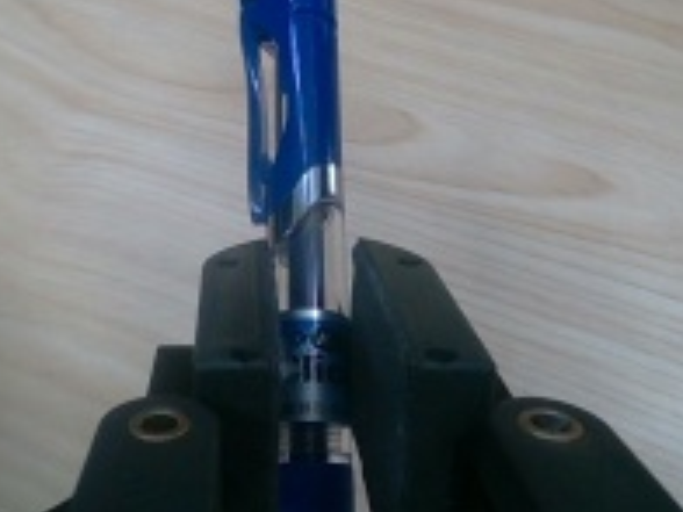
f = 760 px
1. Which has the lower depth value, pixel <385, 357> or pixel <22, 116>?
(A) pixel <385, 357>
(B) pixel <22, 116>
A
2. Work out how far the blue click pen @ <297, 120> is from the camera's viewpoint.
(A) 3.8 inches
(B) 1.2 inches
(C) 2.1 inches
A
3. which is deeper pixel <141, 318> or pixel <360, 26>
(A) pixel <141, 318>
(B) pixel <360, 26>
B
